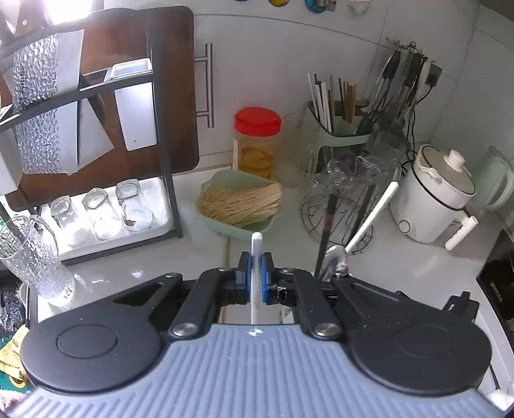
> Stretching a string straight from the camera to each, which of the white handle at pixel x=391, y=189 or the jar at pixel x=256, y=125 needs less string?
the white handle
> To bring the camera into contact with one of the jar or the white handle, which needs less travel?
the white handle
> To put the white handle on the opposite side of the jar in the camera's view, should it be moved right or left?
left
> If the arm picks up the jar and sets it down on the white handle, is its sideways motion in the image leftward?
no
